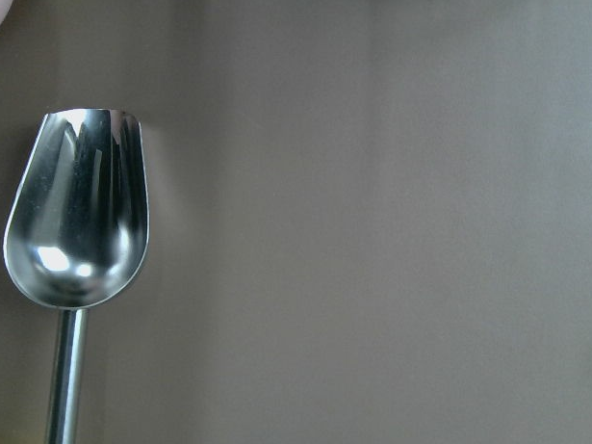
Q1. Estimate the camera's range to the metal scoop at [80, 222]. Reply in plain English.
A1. It's roughly 32.5 cm from the lens.

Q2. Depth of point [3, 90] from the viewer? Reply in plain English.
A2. It's roughly 33.9 cm from the lens.

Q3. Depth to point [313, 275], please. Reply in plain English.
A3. 35.1 cm.

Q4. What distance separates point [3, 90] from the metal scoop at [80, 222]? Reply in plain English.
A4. That's roughly 12.2 cm.

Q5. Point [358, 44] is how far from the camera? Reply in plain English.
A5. The depth is 34.5 cm.

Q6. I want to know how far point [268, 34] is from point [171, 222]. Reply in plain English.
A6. Straight line: 16.4 cm.

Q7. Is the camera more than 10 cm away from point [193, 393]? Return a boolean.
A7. True

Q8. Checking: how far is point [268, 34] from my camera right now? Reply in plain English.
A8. The camera is 34.3 cm from point [268, 34].

